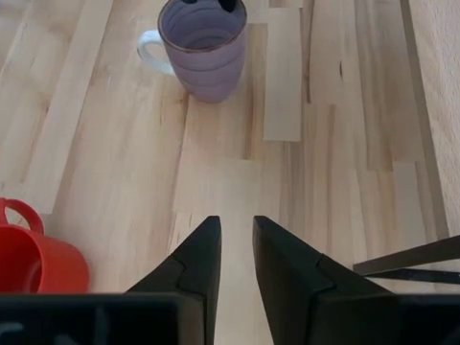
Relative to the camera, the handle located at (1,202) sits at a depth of 276 mm.
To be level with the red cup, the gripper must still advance 148 mm.
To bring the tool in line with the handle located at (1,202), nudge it left.
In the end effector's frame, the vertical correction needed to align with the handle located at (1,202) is 65 mm down.
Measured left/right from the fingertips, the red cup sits 200 mm left.
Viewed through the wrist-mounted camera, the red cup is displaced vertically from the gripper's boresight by 123 mm down.
